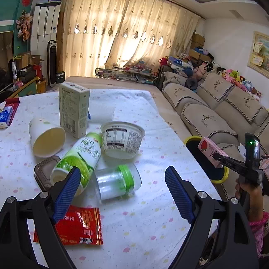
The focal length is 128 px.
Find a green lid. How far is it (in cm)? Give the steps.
Location: (126, 179)
Endpoints: (123, 164), (130, 191)
Apparent span = √((130 − 123)² + (191 − 164)²) = 28 px
Real span ≈ 4.5 cm
Distance = focal length × real span / apparent span = 128 × 4.5 / 28 = 20.6 cm
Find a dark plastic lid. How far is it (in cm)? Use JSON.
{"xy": [45, 172], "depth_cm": 18.6}
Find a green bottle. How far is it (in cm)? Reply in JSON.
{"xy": [79, 159], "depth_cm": 17.0}
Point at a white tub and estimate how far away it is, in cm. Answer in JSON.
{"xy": [122, 139], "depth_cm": 22.7}
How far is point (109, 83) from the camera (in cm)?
216.2
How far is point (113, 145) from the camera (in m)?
0.229
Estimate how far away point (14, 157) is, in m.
0.213
